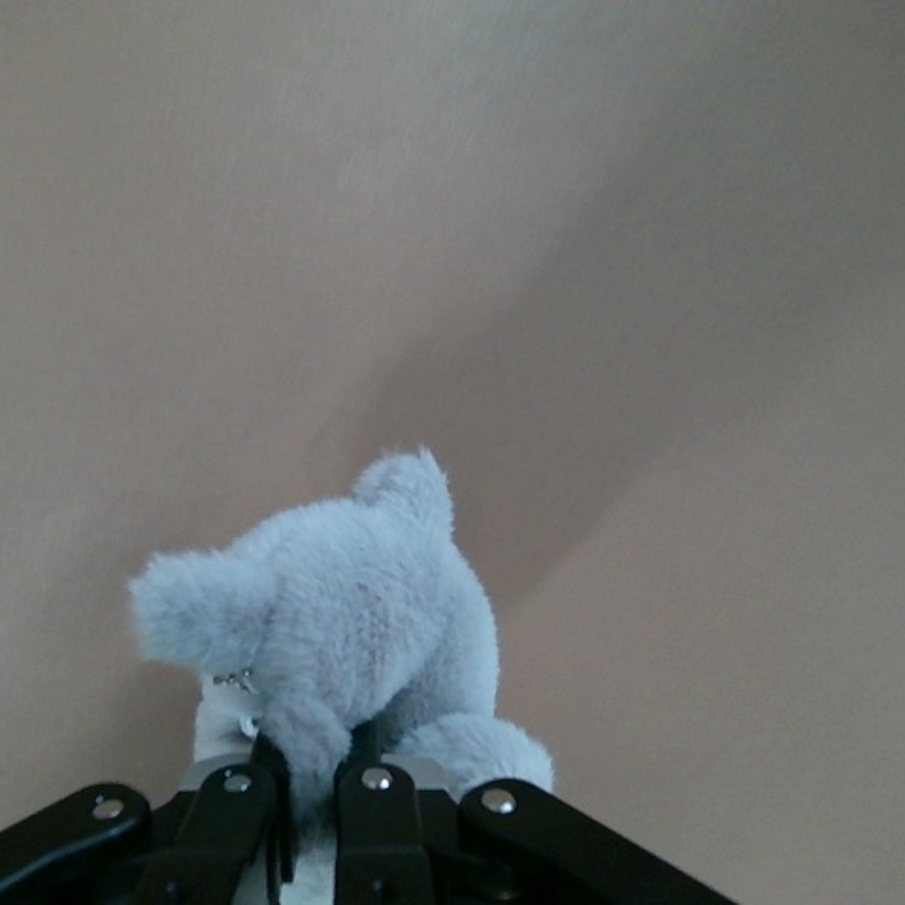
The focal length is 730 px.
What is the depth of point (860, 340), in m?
0.26
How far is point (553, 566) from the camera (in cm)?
26.4
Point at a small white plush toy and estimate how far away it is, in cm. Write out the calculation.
Position in the image: (344, 613)
Edge pixels: (196, 726), (490, 613)
Span in the image = √((490 - 196)² + (726 - 613)²) = 315 px
True span ≈ 6.8 cm
Depth = focal length · true span / span in the image = 730 · 6.8 / 315 = 15.8 cm
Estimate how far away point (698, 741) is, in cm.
28.0
